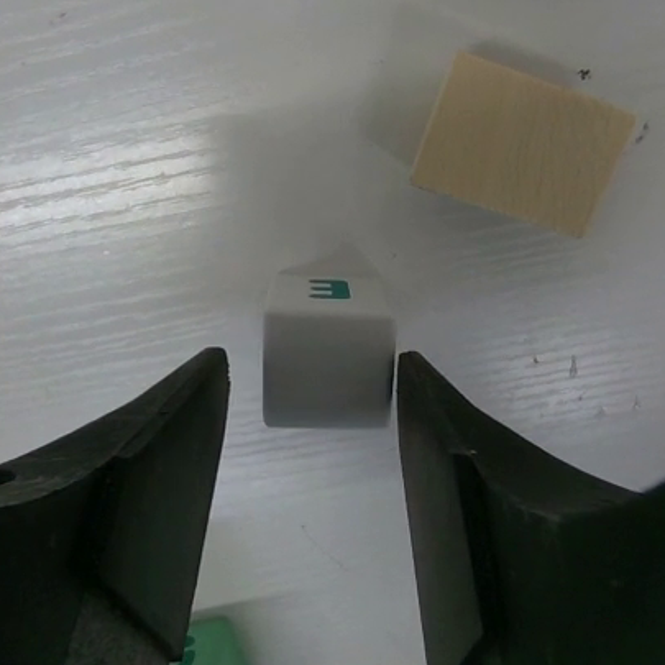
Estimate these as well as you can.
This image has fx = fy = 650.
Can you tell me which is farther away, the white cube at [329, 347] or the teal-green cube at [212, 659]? The teal-green cube, I'd say.
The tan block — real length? 1.7 inches or so.
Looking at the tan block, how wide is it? 1.1 inches
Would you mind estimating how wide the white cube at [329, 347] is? 1.1 inches wide.
